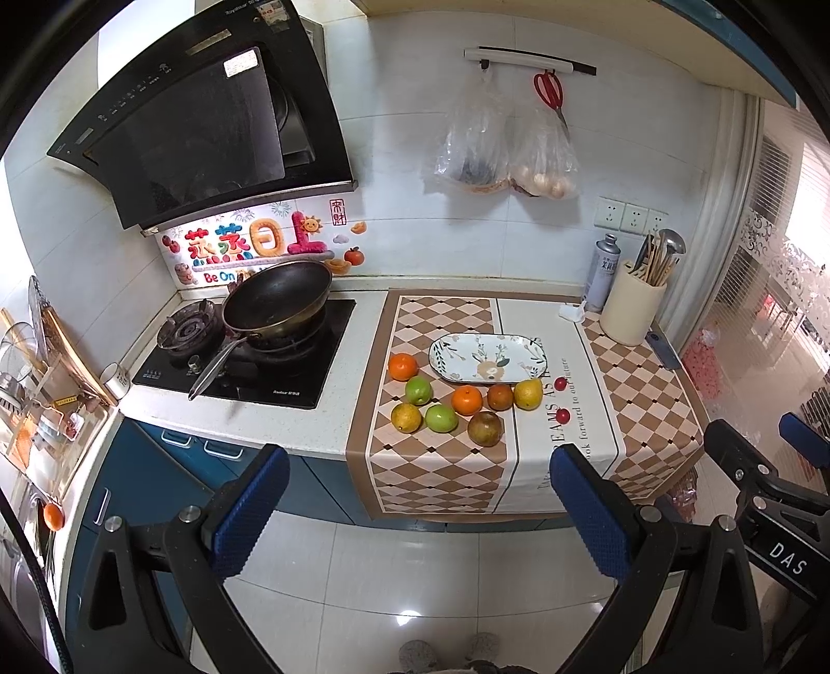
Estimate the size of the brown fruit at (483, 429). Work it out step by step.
Actual size ≈ 6.5 cm
Opposite edges: (477, 443), (493, 412)
Apparent size = √((493 − 477)² + (443 − 412)²) = 35 px
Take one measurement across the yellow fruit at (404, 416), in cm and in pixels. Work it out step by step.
Actual size ≈ 6.1 cm
Opposite edges: (395, 406), (417, 429)
Apparent size = √((417 − 395)² + (429 − 406)²) = 32 px
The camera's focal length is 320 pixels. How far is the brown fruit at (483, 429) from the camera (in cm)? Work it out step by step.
Depth = focal length × actual size ÷ apparent size = 320 × 6.5 ÷ 35 = 59.4 cm
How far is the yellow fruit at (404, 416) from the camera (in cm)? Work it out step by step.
Depth = focal length × actual size ÷ apparent size = 320 × 6.1 ÷ 32 = 61.0 cm
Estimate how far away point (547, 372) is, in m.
0.712
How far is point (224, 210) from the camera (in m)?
0.704
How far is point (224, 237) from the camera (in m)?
0.871
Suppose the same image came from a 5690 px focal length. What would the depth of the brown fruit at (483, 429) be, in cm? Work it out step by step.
Depth = focal length × actual size ÷ apparent size = 5690 × 6.5 ÷ 35 = 1056.7 cm
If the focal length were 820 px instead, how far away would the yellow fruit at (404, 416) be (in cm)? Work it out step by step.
Depth = focal length × actual size ÷ apparent size = 820 × 6.1 ÷ 32 = 156.3 cm
